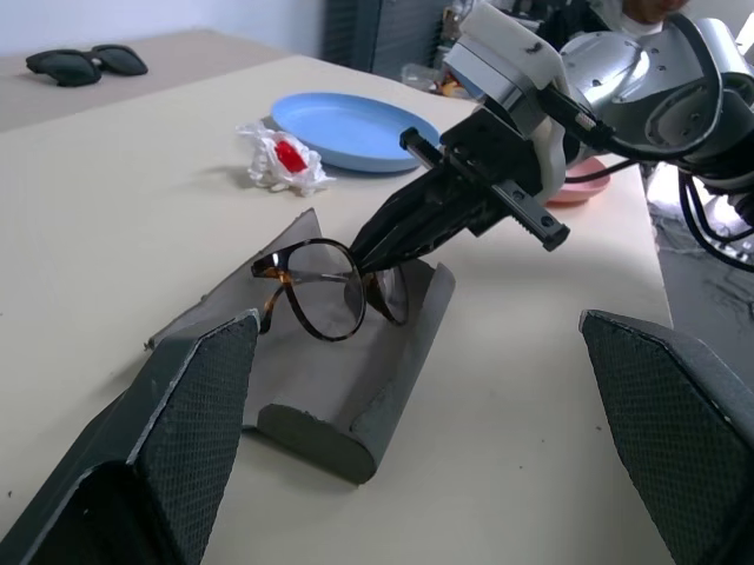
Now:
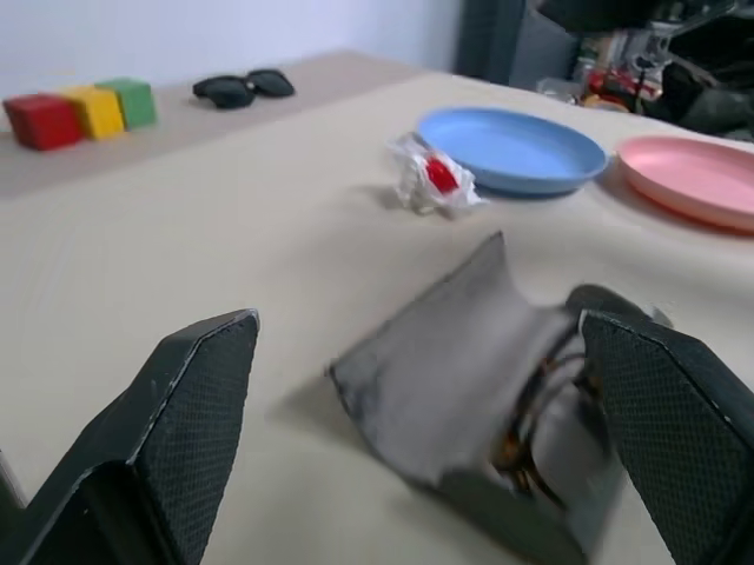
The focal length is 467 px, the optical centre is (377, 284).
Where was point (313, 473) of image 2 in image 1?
hidden
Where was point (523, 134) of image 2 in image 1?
[373, 118]
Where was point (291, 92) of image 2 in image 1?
[144, 71]
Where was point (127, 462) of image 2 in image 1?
on the gripper
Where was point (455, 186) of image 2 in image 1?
[303, 166]
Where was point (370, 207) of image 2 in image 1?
[225, 186]
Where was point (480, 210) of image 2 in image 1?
[328, 186]
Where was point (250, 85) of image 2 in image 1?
[95, 61]
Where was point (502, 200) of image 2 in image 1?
[348, 178]
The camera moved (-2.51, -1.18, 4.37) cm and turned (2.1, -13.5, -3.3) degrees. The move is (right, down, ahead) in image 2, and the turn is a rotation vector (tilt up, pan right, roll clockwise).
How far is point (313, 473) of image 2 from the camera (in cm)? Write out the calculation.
In image 1: hidden, so can't triangulate
Depth by eye ≈ 18.8 cm
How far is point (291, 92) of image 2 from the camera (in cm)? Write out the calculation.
In image 1: (144, 71)
Lens distortion: small
Without the rotation = (144, 71) rotated by (-2.1, 13.5, 3.3) degrees = (282, 98)
Parallax in x = 282 − 291 = -9 px, too small to triangulate
Depth by eye ≈ 63.7 cm
